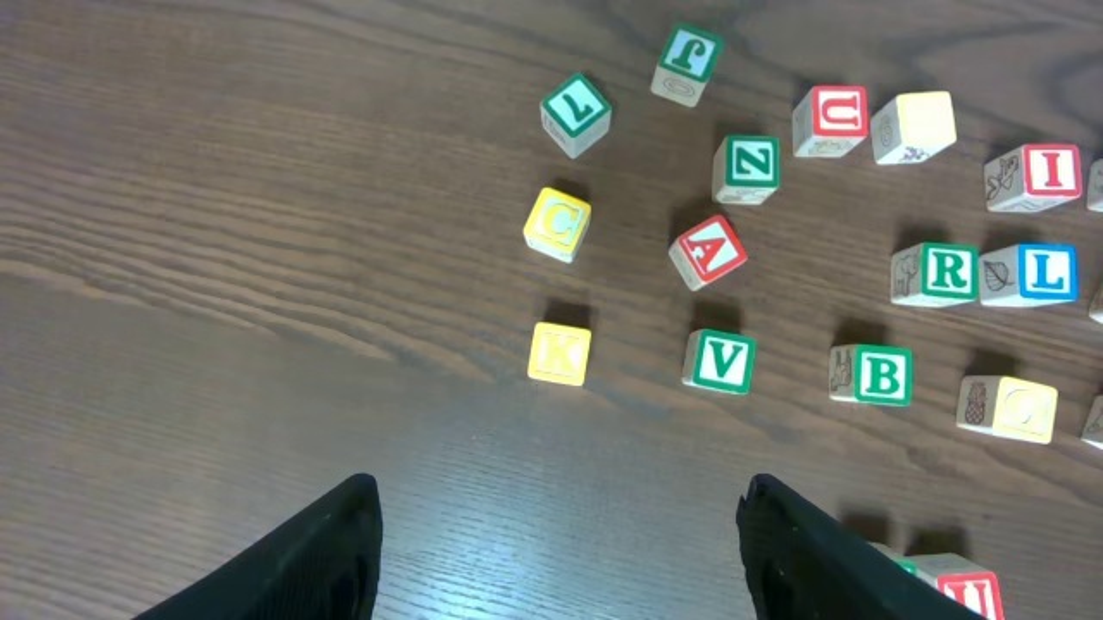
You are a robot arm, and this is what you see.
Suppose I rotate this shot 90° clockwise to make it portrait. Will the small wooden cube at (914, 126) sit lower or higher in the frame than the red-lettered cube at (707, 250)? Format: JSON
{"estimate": "lower"}

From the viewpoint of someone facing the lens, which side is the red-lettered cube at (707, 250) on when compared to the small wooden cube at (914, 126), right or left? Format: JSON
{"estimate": "right"}

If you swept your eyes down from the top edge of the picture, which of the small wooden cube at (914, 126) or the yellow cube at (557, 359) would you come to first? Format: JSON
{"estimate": "the small wooden cube"}

